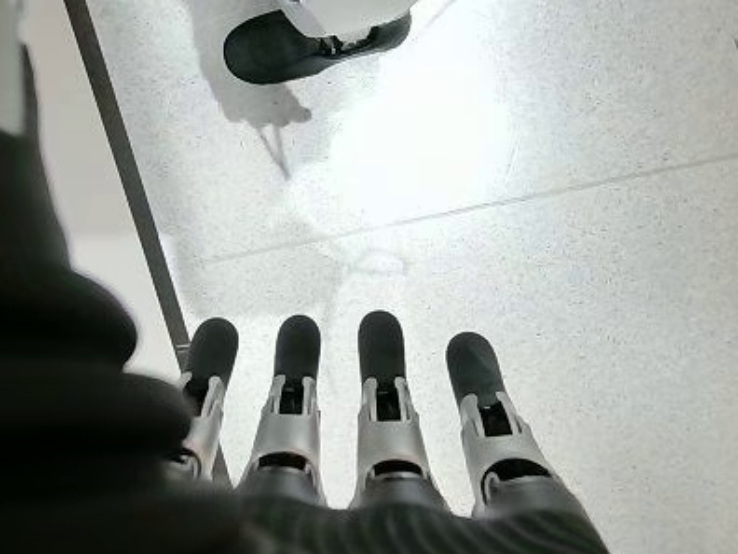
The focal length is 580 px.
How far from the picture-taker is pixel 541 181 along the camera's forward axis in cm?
56.1

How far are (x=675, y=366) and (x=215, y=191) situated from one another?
0.48 m

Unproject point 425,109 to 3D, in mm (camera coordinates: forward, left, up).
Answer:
(541, -53, 158)

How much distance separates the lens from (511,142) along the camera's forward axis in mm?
550

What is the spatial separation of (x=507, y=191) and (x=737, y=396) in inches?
11.69

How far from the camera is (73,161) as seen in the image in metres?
0.42

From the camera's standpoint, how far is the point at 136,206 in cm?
53.4

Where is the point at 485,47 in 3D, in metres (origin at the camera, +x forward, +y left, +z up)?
(0.525, -0.104, 0.208)

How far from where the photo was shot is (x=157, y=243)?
57.5 cm

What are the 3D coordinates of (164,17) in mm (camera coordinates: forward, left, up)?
(515, 190, 242)

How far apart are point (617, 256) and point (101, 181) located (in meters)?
0.47

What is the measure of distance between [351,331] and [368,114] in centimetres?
22.0

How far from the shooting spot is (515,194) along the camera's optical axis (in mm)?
565

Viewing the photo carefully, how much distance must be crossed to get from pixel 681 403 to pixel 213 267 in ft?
1.57

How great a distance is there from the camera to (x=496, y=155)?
0.55 metres

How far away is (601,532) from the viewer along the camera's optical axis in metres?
0.67

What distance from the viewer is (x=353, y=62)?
52.9 cm

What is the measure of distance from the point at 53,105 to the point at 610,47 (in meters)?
0.46
